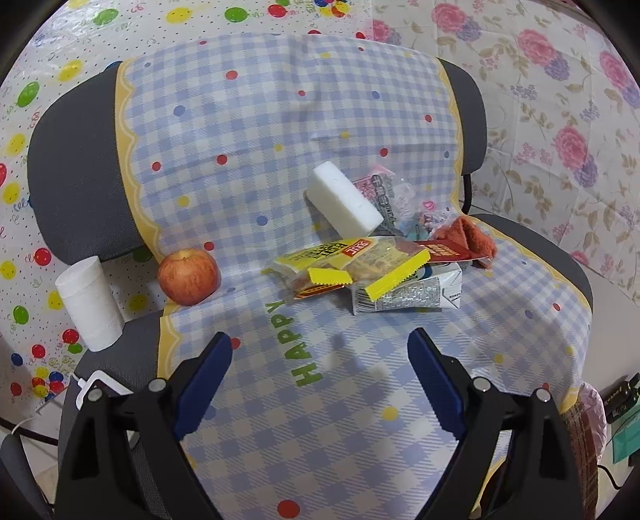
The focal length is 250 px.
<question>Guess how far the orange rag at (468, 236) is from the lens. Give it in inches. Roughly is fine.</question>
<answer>12</answer>
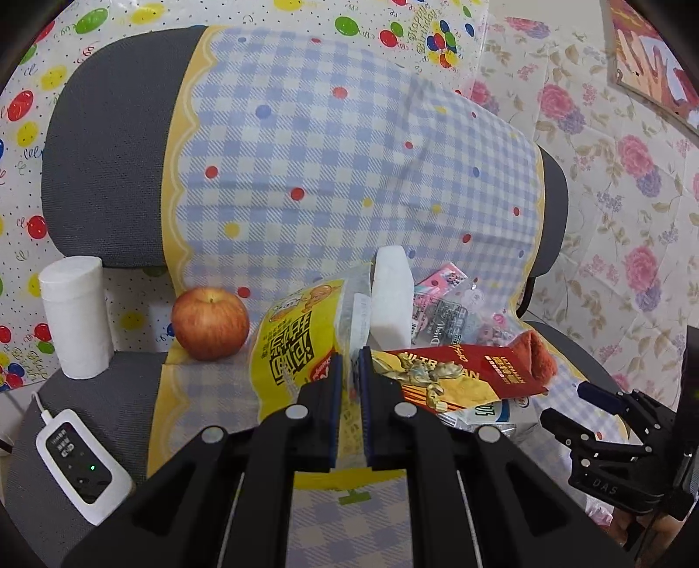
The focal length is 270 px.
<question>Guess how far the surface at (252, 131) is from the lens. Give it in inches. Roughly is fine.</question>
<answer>8</answer>
